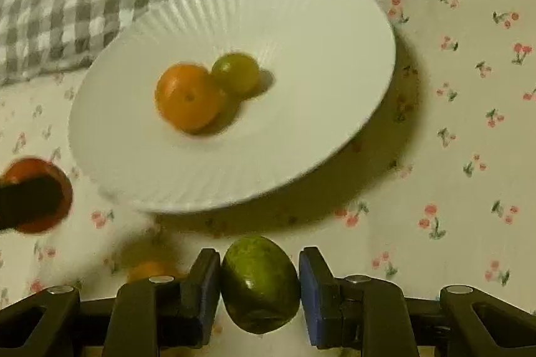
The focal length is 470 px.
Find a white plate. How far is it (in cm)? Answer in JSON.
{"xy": [325, 41], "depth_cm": 29.9}
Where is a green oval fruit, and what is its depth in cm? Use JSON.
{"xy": [259, 283], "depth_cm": 12.5}
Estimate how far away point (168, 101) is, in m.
0.281
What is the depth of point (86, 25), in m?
0.386
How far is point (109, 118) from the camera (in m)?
0.301
